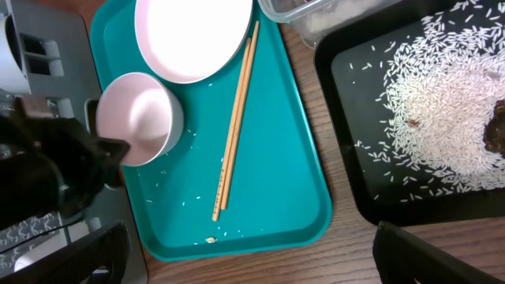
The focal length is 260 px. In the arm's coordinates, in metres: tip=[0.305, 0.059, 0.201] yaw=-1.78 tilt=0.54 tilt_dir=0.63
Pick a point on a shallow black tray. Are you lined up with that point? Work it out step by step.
Shallow black tray: at (472, 205)
Going straight down, the gripper lands at: (328, 159)
Error right in the image ≈ 0.127 m
Error up in the image ≈ -0.030 m
Image right, in the arm's axes = (cos(yaw), sin(yaw)) = (cos(-1.78), sin(-1.78)) = (-0.208, -0.978)
Image up, in the arm's axes = (-sin(yaw), cos(yaw)) = (0.978, -0.208)
Move = error right × image right + error up × image up = 0.127 × (-0.208, -0.978) + (-0.030) × (0.978, -0.208) = (-0.056, -0.118) m
Target = tip + move = (0.305, 0.059) + (-0.056, -0.118) = (0.249, -0.059) m
Distance to move = √((-0.056)² + (-0.118)²) = 0.131 m
Lined up (within 0.02 m)? 0.131 ≥ 0.02, so no
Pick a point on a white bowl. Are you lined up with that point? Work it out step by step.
White bowl: at (139, 110)
Going straight down, the gripper lands at: (328, 159)
Error right in the image ≈ -0.274 m
Error up in the image ≈ 0.056 m
Image right, in the arm's axes = (cos(yaw), sin(yaw)) = (cos(-1.78), sin(-1.78)) = (-0.208, -0.978)
Image up, in the arm's axes = (-sin(yaw), cos(yaw)) = (0.978, -0.208)
Move = error right × image right + error up × image up = -0.274 × (-0.208, -0.978) + 0.056 × (0.978, -0.208) = (0.112, 0.256) m
Target = tip + move = (0.305, 0.059) + (0.112, 0.256) = (0.417, 0.315) m
Distance to move = √(0.112² + 0.256²) = 0.279 m
Lined up (within 0.02 m)? 0.279 ≥ 0.02, so no
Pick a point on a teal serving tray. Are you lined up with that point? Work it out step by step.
Teal serving tray: at (276, 217)
Going straight down, the gripper lands at: (328, 159)
Error right in the image ≈ -0.059 m
Error up in the image ≈ -0.075 m
Image right, in the arm's axes = (cos(yaw), sin(yaw)) = (cos(-1.78), sin(-1.78)) = (-0.208, -0.978)
Image up, in the arm's axes = (-sin(yaw), cos(yaw)) = (0.978, -0.208)
Move = error right × image right + error up × image up = -0.059 × (-0.208, -0.978) + (-0.075) × (0.978, -0.208) = (-0.061, 0.073) m
Target = tip + move = (0.305, 0.059) + (-0.061, 0.073) = (0.244, 0.132) m
Distance to move = √((-0.061)² + 0.073²) = 0.095 m
Lined up (within 0.02 m)? 0.095 ≥ 0.02, so no
